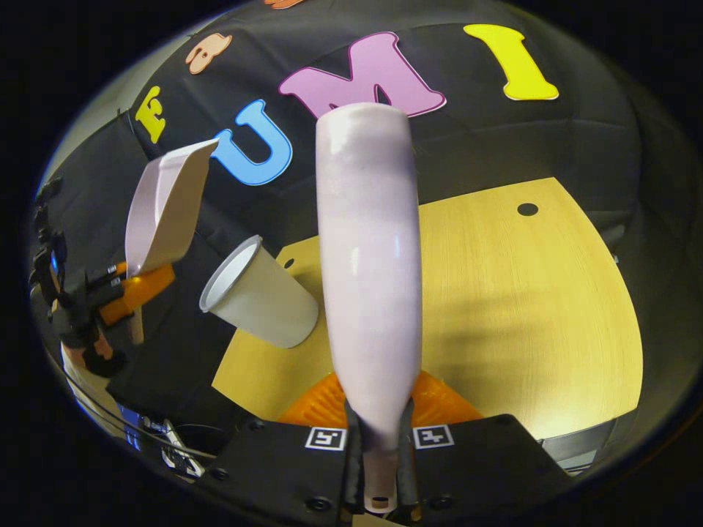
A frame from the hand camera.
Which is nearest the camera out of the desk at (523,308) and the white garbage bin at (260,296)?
desk
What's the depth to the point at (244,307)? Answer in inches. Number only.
17.7
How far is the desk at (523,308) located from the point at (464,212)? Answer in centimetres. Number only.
36.5
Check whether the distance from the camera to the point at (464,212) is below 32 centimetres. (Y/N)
N.
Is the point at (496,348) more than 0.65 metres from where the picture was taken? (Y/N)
N.
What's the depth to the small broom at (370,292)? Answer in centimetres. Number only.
8.7
